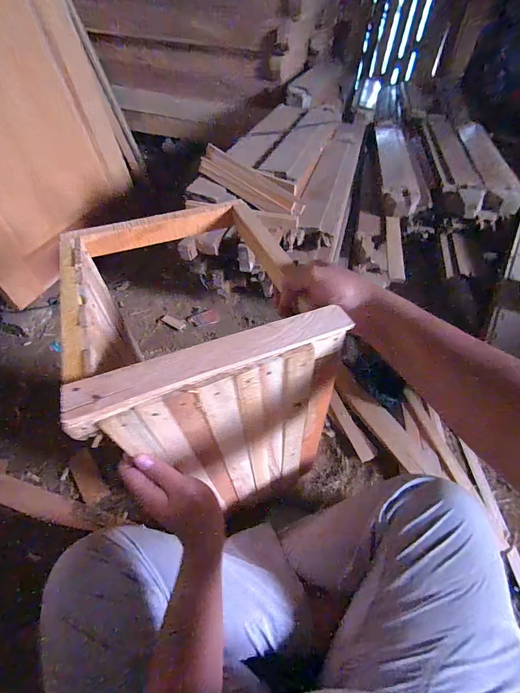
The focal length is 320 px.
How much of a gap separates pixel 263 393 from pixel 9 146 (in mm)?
1162

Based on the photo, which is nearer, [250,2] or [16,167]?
[16,167]

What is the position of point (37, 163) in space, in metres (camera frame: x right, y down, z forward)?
(-0.726, -0.597, 1.056)

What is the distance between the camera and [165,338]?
1028 mm

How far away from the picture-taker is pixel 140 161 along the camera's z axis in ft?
6.042

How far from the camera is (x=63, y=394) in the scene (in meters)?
0.302

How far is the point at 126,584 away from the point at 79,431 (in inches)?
10.76

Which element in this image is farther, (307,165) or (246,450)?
(307,165)

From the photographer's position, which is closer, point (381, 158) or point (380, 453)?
point (380, 453)

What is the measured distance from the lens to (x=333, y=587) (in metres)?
0.497

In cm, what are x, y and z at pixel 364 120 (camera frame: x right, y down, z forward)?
(52.3, -113.6, 162.2)

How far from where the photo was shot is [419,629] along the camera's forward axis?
425mm

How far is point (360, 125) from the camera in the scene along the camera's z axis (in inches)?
63.33

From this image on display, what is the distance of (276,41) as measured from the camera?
1.508m

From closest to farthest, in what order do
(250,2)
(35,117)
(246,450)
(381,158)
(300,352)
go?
1. (300,352)
2. (246,450)
3. (35,117)
4. (381,158)
5. (250,2)

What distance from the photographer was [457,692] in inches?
15.27

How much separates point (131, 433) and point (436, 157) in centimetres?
152.9

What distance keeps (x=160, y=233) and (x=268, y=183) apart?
0.430 metres

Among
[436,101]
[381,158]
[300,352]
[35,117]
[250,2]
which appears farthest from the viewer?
[436,101]

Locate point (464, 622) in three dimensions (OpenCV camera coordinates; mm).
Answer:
(262, 353, 413)

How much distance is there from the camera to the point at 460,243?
108.2cm

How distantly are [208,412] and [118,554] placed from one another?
27.4cm

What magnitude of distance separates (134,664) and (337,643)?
269 millimetres
